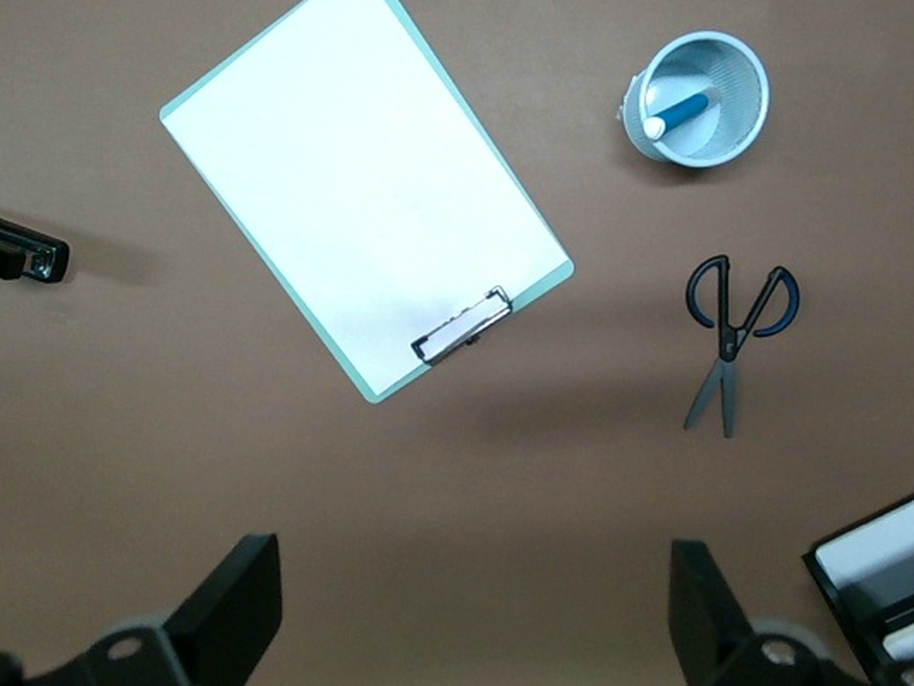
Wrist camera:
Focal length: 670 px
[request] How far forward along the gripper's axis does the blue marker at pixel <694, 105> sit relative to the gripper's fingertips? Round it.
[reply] around 35 centimeters
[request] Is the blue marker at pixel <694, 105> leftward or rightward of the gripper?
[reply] right
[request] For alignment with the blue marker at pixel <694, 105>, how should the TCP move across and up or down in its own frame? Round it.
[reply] right 14 centimeters / up 18 centimeters
